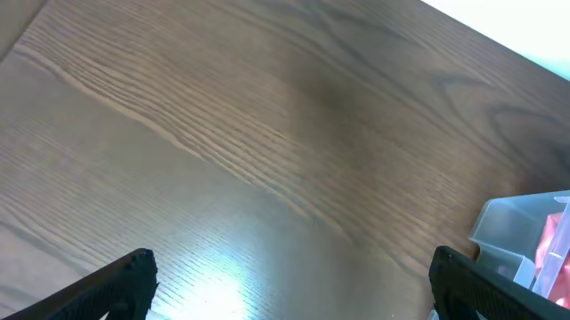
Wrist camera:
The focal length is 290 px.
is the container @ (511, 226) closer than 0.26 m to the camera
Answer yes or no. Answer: No.
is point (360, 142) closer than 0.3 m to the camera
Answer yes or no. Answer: No.
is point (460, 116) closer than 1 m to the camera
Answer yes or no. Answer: Yes.
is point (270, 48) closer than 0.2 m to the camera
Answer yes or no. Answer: No.
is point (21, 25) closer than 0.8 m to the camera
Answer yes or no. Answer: Yes.
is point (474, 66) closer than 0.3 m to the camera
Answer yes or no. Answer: No.
